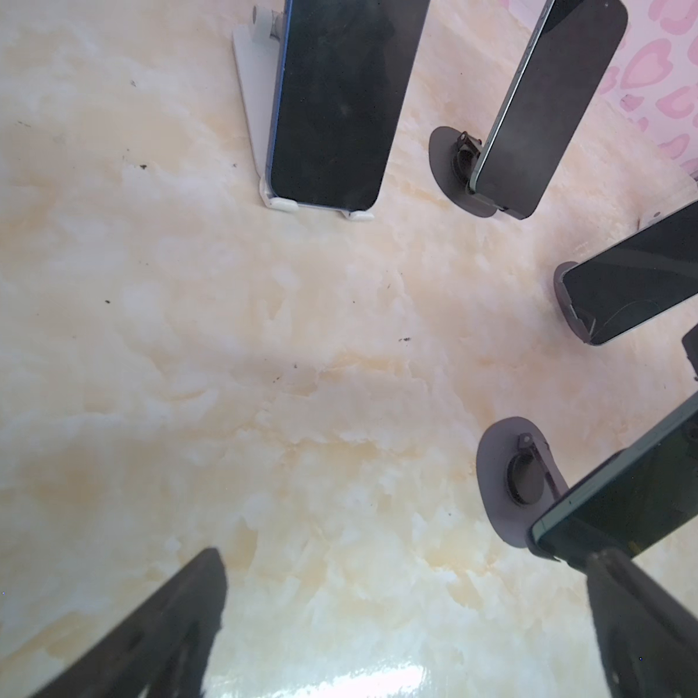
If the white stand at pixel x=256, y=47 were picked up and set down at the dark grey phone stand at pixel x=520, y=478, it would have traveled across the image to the right.
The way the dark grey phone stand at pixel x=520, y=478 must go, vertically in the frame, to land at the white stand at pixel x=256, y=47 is up.
